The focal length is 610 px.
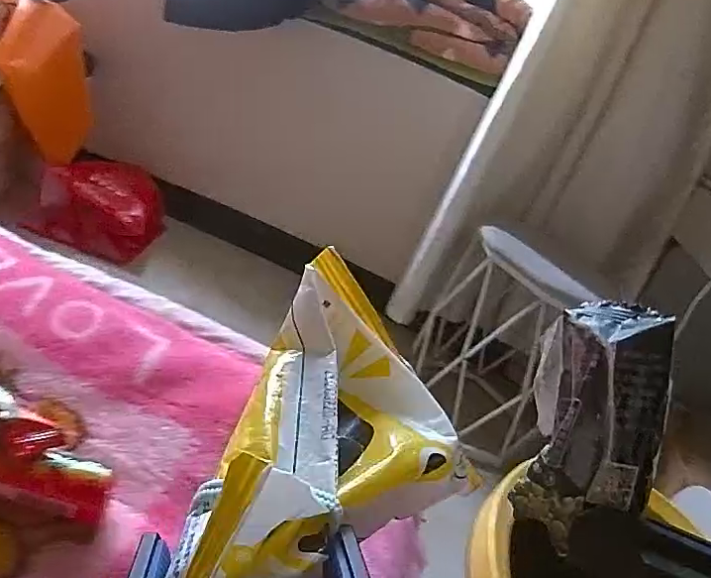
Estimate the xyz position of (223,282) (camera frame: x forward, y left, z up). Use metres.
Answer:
(1.485, 0.324, 0.020)

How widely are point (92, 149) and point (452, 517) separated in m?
1.354

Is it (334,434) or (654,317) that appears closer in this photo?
(334,434)

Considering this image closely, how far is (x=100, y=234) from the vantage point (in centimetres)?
136.7

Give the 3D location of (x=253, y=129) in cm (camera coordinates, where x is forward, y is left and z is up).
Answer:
(152.9, 24.6, 41.7)

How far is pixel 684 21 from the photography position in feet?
3.701

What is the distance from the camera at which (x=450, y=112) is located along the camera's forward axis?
141.5 centimetres

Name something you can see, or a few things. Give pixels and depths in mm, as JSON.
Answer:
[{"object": "yellow bag", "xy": [319, 432], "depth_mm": 126}]

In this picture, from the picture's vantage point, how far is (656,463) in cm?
15.2

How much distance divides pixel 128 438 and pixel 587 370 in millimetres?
234

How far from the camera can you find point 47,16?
121.4 centimetres

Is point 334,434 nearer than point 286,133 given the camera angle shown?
Yes

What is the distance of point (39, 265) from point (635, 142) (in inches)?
50.10

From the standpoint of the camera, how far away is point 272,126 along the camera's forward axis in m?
1.517

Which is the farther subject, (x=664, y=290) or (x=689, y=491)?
(x=664, y=290)

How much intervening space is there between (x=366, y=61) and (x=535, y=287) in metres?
0.682

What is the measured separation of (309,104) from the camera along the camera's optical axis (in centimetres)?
147.7

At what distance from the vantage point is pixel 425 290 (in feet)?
4.329
